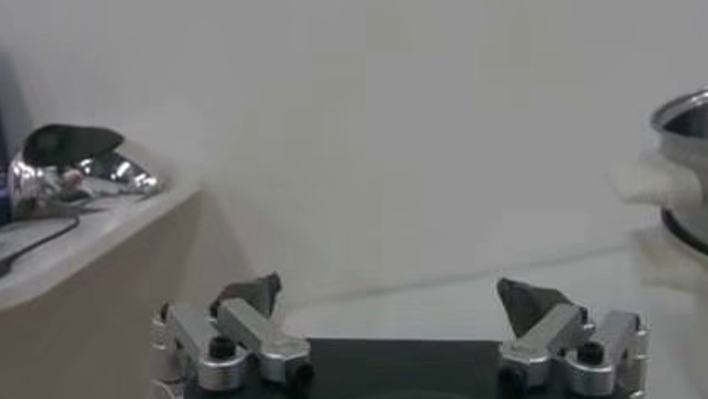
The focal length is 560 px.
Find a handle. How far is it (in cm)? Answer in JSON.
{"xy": [656, 180], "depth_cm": 34.0}
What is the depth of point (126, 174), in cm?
68.2
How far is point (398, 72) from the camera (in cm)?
70.1
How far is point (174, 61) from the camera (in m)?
0.733
